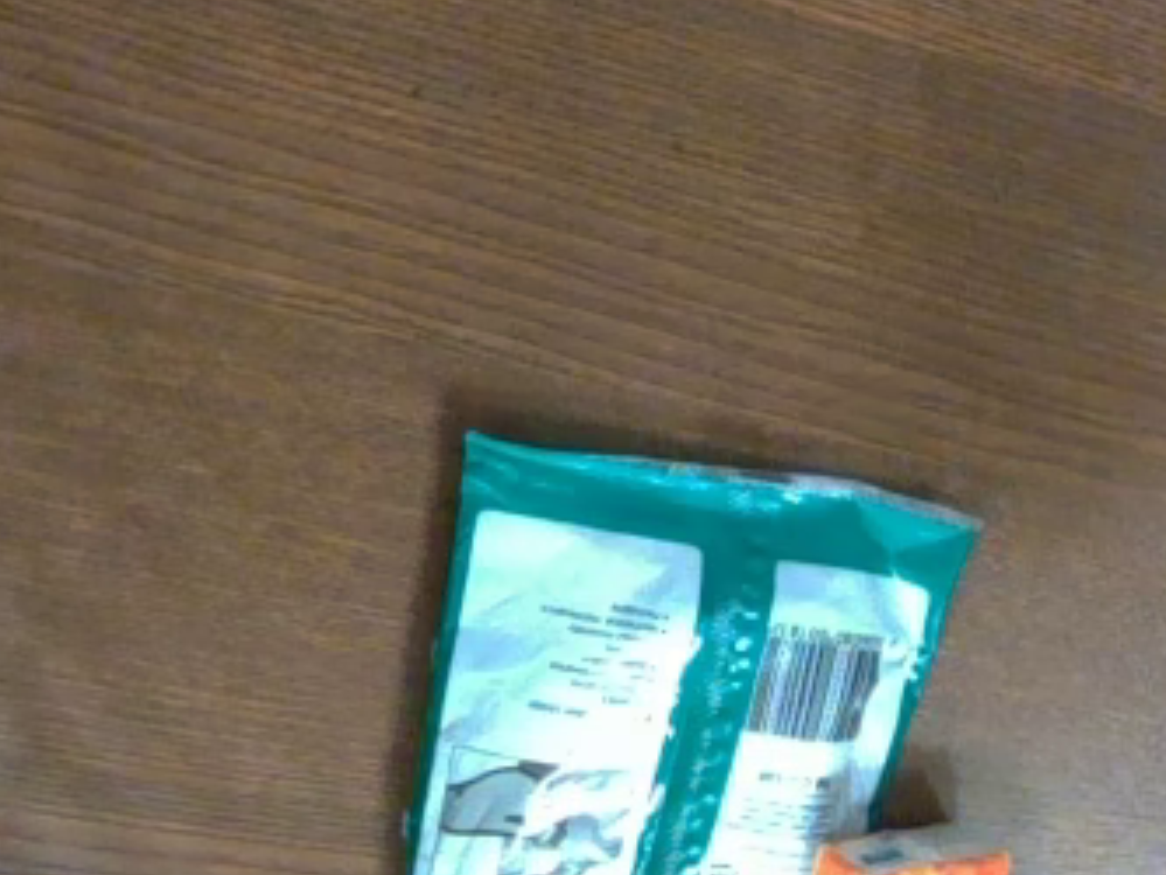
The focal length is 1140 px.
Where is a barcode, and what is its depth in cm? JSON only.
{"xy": [821, 666], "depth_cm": 30.7}
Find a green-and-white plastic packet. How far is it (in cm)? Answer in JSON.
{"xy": [695, 614], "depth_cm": 29.7}
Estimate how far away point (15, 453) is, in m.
0.29
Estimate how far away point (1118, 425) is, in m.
0.32
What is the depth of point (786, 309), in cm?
30.6
